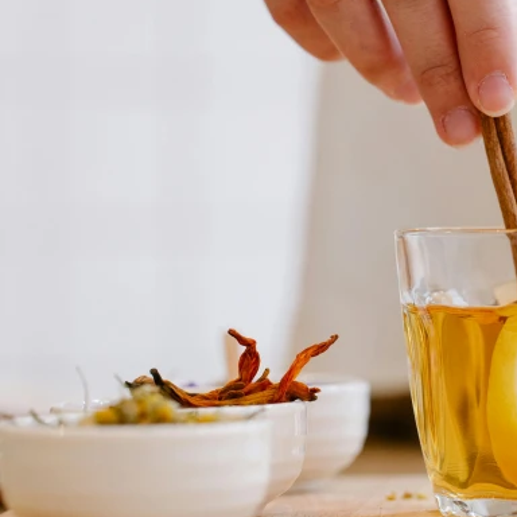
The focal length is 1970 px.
[request] Which sits further from the lens, the white ceramic bowl at 334,426 or point 221,473?
[reply] the white ceramic bowl at 334,426
[request] Depth reading at the clear glass tumbler? Use cm.
[reply] 63.2 centimetres
[request] Need the farther of point 459,15 and point 116,500 from the camera.
[reply] point 459,15
[request] Say how far point 439,326 is from the clear glass tumbler at 512,366. Use cm.
[reply] 3.0 centimetres
[request] Work out how far point 439,326 is from the camera's viewpoint. Use cm.
[reply] 64.8 centimetres
